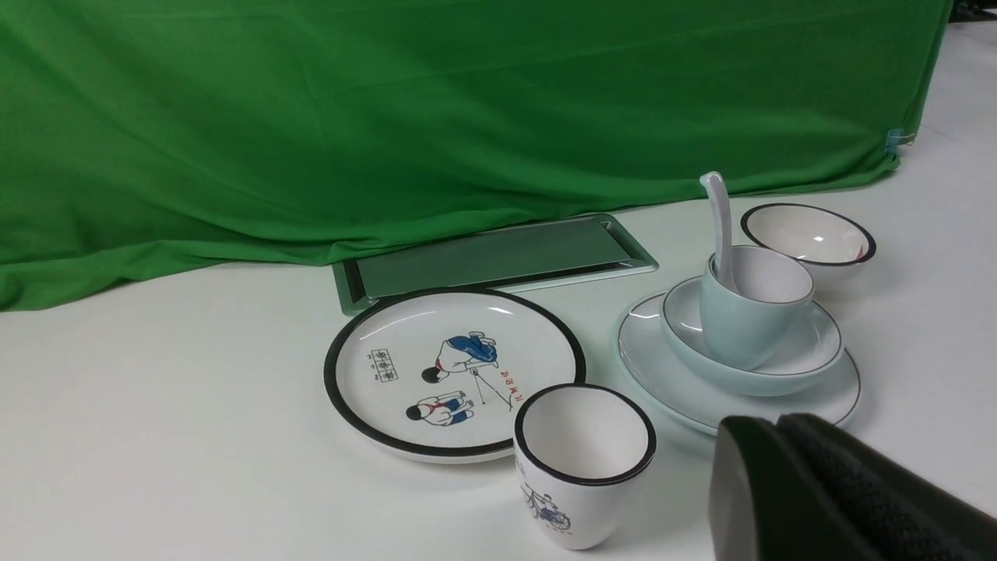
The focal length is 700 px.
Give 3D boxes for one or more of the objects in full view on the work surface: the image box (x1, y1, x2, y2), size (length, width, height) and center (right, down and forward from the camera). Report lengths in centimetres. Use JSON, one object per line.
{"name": "white cup with black rim", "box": [513, 384, 657, 550], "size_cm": [7.4, 7.4, 7.8], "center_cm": [4.6, 11.5, 40.5]}

